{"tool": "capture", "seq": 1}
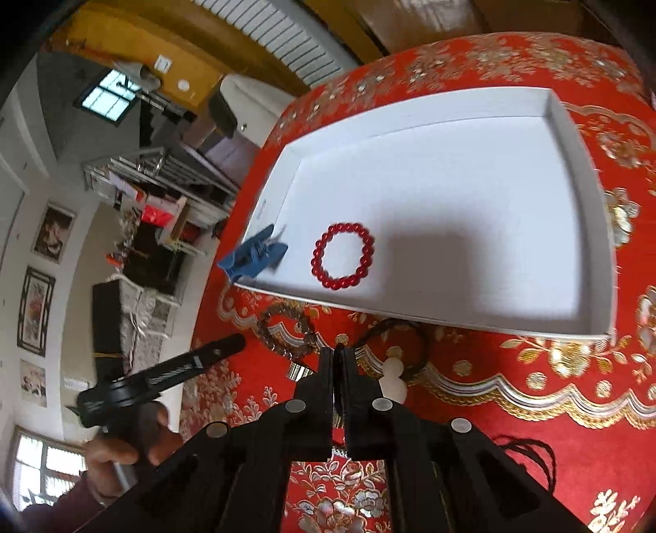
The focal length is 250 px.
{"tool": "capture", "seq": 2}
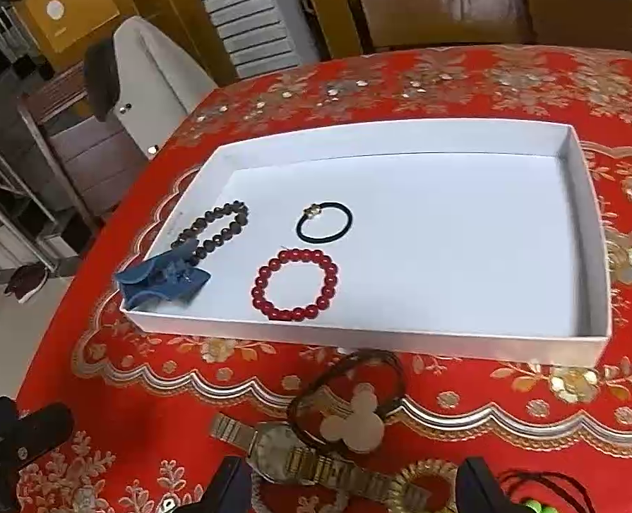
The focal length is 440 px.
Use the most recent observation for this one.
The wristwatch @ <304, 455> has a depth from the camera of 21.1 cm.
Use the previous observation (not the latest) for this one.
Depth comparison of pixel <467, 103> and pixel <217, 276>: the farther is pixel <217, 276>.
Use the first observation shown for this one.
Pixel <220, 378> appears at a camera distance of 29.9 cm.
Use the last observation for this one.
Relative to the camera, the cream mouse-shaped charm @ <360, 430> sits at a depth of 22.0 cm.
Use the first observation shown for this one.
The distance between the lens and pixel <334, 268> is 22.4 cm.
